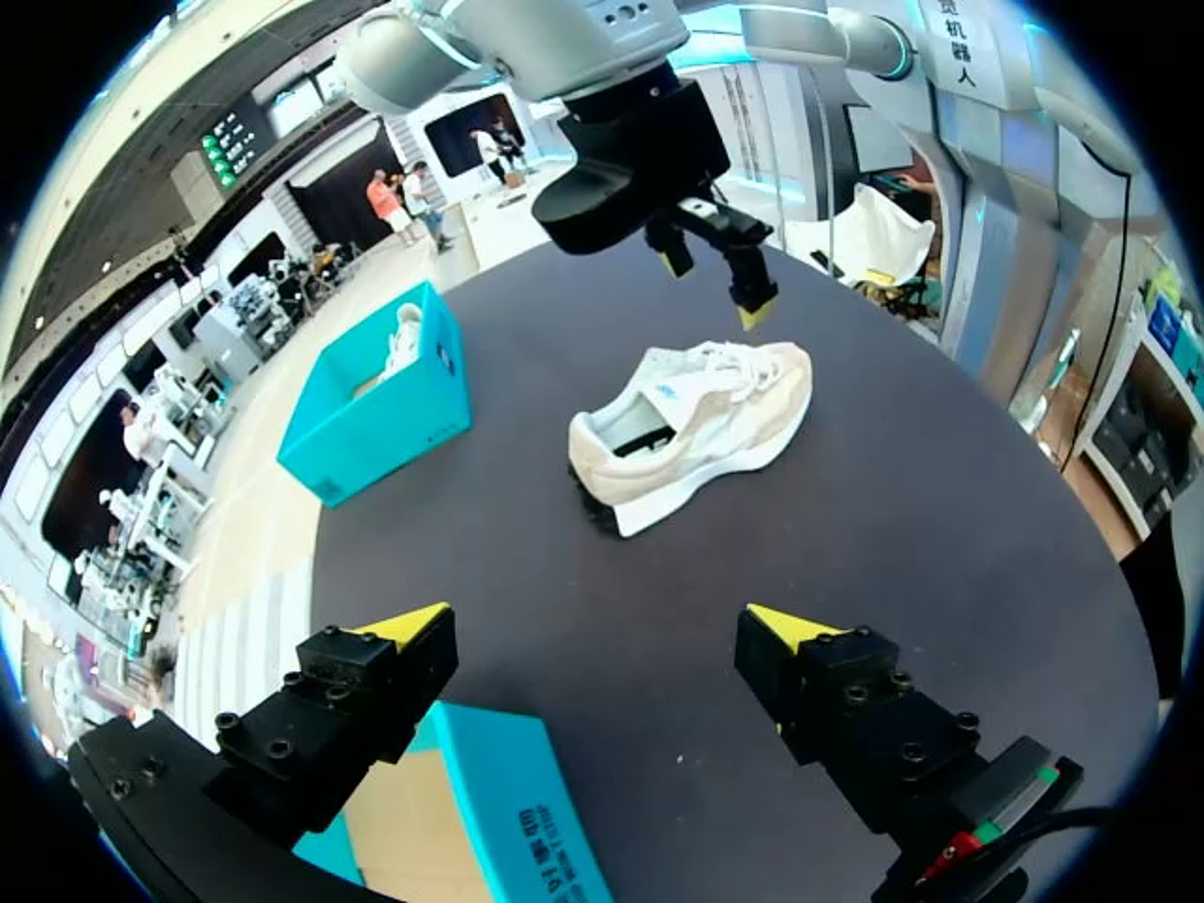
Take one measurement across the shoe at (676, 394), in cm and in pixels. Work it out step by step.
Physical span ≈ 14.0 cm
Endpoints: (653, 349), (720, 477)
Span in the image = √((720 − 653)² + (477 − 349)²) = 144 px
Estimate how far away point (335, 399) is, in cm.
70.2
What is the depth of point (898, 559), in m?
0.279
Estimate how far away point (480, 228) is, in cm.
454.4
